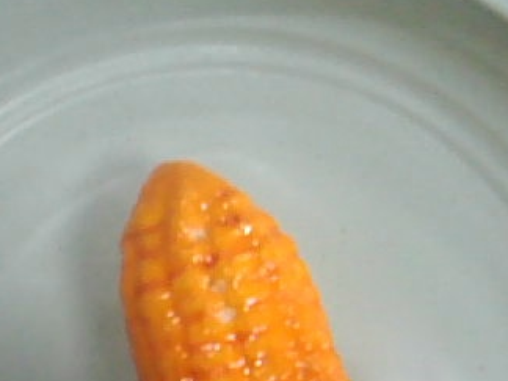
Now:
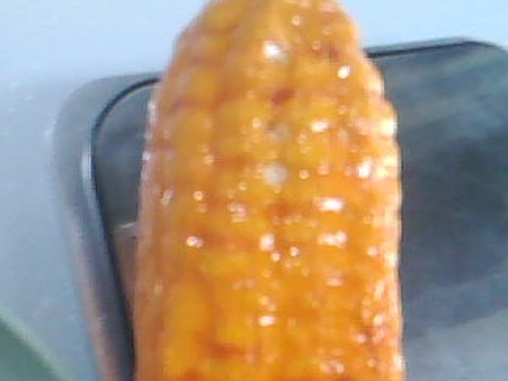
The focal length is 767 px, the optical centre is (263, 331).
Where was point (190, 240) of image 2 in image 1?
moved
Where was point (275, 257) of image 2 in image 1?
moved
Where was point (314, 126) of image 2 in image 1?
moved
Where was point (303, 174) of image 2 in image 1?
moved
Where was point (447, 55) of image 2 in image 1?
out of view
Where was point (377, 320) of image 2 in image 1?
moved
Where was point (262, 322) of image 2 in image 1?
moved
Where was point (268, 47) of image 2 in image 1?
moved
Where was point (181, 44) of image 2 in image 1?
moved
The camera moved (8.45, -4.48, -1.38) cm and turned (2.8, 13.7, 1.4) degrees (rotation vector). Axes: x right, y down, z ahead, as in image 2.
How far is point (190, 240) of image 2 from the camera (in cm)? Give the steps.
In image 1: it moved, so can't triangulate
Depth by eye ≈ 8.6 cm
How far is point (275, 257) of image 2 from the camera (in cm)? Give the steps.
In image 1: it moved, so can't triangulate
Depth by eye ≈ 8.6 cm
